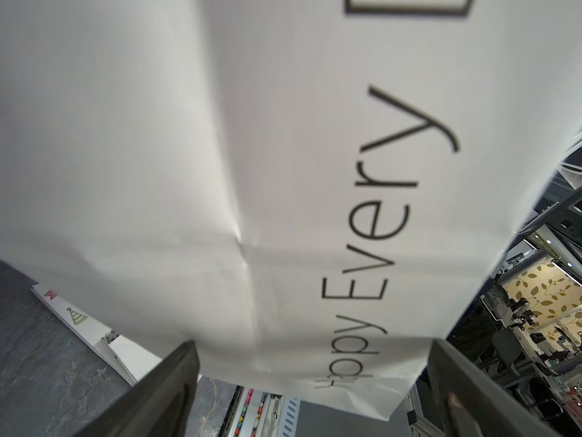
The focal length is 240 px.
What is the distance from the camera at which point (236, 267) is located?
2.91 inches

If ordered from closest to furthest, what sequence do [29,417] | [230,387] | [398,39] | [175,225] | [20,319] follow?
[398,39]
[175,225]
[29,417]
[20,319]
[230,387]

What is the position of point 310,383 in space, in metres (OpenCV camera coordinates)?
(0.010, 0.072, 0.116)

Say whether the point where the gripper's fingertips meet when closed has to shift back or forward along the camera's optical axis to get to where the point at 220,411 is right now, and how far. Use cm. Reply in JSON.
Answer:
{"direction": "forward", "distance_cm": 32.7}

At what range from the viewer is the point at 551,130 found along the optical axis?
44mm

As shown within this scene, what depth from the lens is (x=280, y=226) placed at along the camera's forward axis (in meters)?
0.063

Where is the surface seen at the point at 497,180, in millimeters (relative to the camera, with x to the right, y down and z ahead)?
(46, -8, 51)

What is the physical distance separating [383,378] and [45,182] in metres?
0.130

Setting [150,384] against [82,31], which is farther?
[150,384]

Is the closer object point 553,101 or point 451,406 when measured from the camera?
point 553,101

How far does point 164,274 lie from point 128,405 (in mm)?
31

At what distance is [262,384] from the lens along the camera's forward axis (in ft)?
0.402

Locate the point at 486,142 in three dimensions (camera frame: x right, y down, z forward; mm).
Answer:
(40, -15, 47)

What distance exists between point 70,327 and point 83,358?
1.82 inches

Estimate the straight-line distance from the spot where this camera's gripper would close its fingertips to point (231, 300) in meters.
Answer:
0.038

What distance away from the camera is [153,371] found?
0.080 metres

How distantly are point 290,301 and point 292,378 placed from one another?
5.6 centimetres

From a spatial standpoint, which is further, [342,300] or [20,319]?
[20,319]

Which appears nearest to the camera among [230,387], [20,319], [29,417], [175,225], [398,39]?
[398,39]

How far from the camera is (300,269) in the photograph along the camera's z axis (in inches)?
2.84

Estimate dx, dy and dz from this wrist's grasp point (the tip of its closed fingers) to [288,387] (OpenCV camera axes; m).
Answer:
(-0.008, 0.029, 0.027)

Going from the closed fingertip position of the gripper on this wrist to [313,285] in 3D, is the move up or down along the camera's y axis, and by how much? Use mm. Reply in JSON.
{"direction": "up", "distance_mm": 30}

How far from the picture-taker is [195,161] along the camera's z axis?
2.15 inches

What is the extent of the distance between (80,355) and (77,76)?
0.452m

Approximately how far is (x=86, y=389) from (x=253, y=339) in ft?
1.300

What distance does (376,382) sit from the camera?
10.7 cm

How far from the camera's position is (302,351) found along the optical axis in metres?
0.098
